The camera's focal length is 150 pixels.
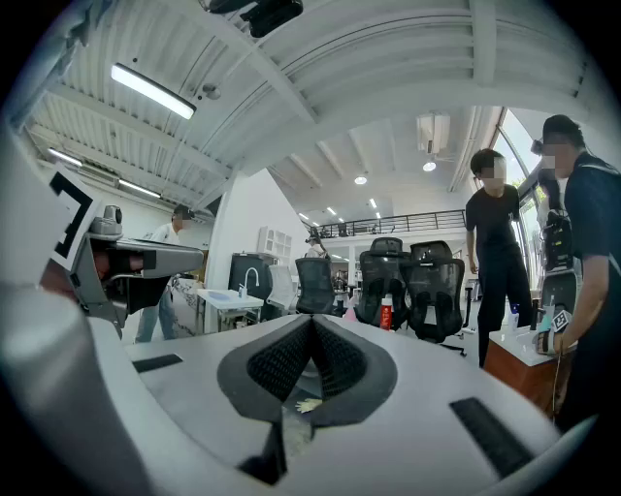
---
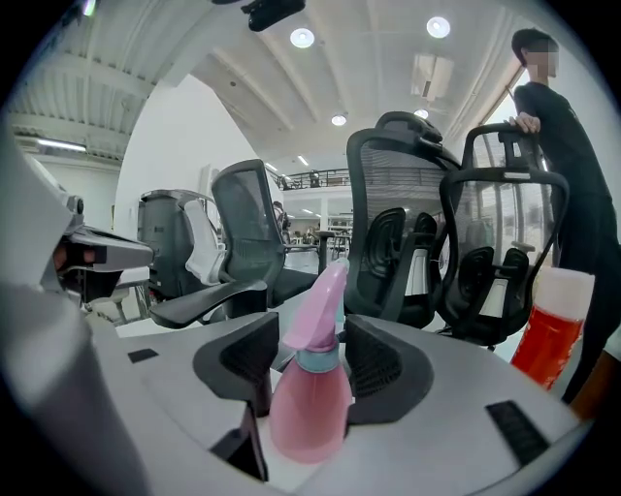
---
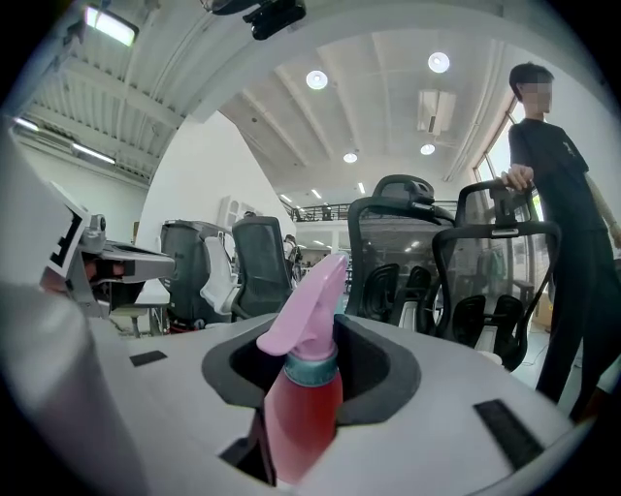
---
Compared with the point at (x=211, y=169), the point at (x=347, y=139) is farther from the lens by 2.6 m.
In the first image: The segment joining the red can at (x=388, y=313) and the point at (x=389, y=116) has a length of 1.8 m.
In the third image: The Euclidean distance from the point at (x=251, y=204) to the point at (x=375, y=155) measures 5.0 m.
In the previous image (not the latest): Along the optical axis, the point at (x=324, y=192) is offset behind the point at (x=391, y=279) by 5.3 m.
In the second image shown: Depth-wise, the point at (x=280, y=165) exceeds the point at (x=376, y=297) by 5.8 m.
